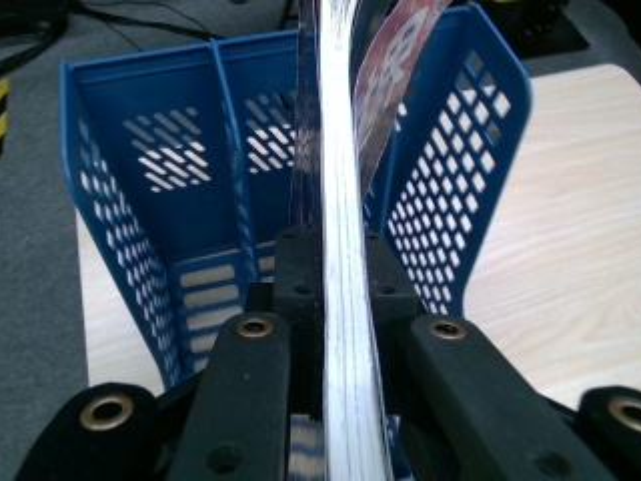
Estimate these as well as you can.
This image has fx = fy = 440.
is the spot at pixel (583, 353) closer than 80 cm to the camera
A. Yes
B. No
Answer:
A. Yes
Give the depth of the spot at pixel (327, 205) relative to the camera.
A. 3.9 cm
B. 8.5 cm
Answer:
B. 8.5 cm
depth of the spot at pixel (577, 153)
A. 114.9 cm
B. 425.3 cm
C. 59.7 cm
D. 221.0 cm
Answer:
C. 59.7 cm
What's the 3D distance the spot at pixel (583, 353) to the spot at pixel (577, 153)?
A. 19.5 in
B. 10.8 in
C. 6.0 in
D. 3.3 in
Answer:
B. 10.8 in
